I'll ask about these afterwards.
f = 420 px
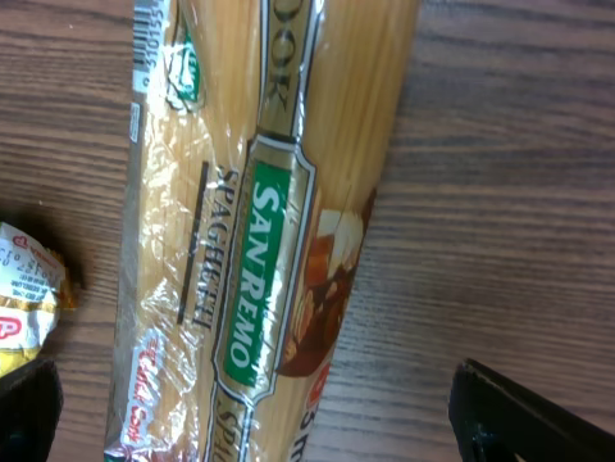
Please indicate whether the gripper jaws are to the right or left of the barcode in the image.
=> right
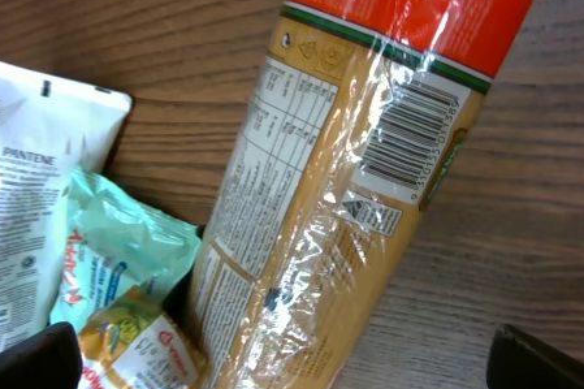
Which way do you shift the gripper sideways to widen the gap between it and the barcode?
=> left
